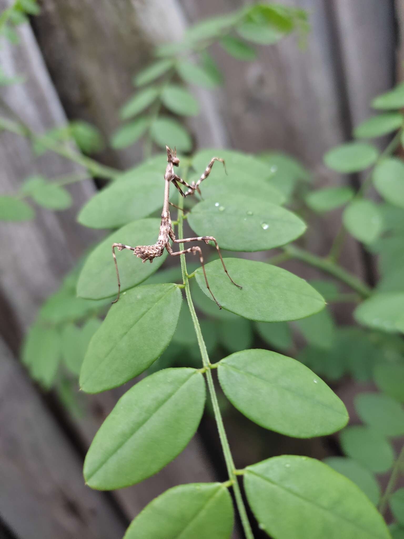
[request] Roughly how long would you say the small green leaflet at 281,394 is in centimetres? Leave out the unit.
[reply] 2.5
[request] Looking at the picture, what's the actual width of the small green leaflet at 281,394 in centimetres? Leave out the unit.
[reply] 1.3
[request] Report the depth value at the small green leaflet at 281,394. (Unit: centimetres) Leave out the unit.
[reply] 7.7
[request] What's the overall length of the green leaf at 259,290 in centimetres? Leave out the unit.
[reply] 2.6
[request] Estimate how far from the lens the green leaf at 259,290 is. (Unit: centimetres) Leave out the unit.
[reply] 8.7
